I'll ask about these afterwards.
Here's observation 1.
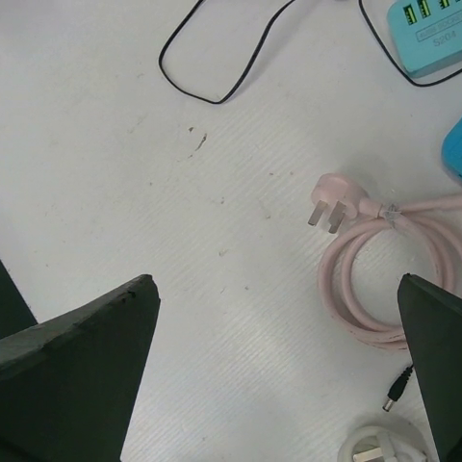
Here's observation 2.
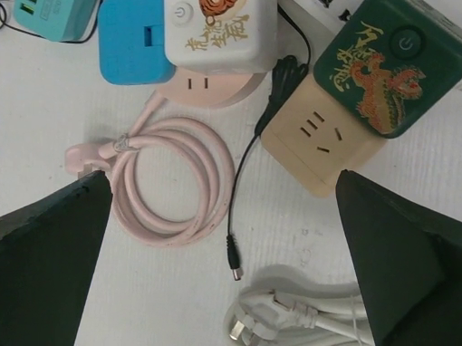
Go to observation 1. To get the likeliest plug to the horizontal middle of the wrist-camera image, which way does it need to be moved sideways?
left

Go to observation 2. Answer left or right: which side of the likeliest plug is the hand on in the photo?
right

